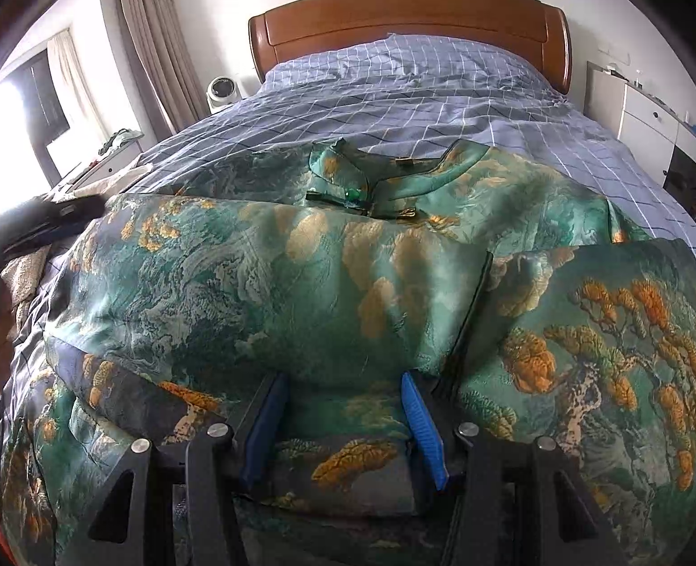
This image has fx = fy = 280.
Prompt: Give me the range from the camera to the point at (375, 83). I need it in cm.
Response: 75.5 cm.

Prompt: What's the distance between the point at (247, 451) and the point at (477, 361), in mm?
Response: 89 mm.

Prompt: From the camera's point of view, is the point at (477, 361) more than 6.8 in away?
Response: Nope.

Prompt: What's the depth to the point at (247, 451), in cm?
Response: 6.2 cm.

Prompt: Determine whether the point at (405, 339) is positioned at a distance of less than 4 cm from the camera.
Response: Nope.

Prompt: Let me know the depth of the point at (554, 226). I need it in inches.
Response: 5.4 in.

